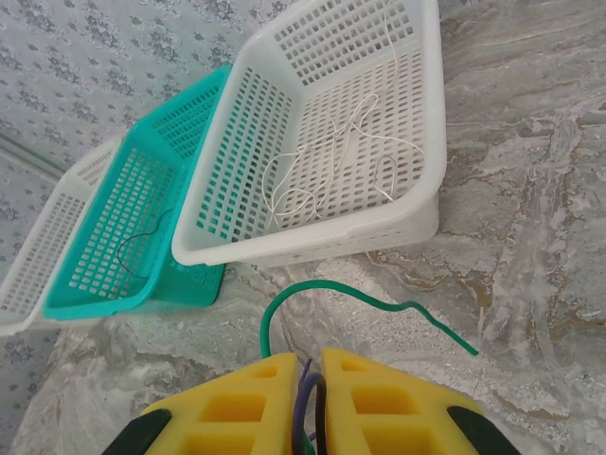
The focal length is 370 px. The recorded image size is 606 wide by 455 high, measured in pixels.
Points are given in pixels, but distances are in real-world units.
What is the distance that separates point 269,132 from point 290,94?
0.279 feet

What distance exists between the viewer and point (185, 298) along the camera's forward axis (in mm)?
406

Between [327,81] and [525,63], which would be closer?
[525,63]

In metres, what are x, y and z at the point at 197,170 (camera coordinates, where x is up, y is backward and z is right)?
(0.063, -0.401, -0.116)

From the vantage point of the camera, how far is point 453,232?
0.307 metres

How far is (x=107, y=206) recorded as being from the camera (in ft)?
1.879

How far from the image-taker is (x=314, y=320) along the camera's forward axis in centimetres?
34.8

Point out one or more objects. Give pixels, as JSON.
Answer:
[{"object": "green cable", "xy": [358, 294]}]

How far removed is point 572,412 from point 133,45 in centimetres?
64.2

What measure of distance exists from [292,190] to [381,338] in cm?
21.3

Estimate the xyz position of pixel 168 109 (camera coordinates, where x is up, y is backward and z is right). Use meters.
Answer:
(0.191, -0.593, -0.219)

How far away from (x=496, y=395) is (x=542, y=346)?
43 mm

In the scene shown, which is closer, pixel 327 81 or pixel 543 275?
pixel 543 275

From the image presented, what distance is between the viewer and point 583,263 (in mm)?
241

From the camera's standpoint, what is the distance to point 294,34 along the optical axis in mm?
481

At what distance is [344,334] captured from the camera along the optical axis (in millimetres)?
323

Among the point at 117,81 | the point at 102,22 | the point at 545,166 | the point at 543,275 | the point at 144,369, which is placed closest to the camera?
the point at 543,275

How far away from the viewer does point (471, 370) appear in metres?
0.251
